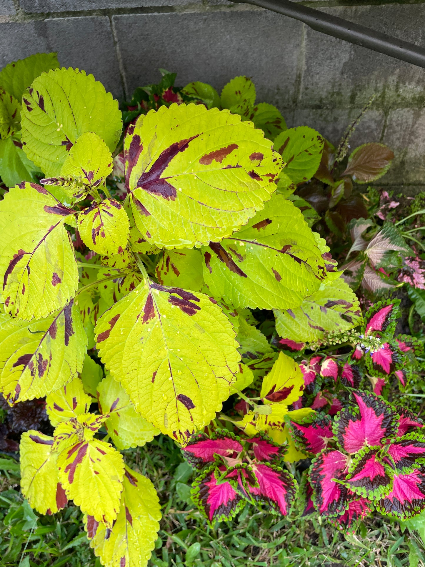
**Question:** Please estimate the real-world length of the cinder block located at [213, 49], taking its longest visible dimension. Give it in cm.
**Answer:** 39.5cm.

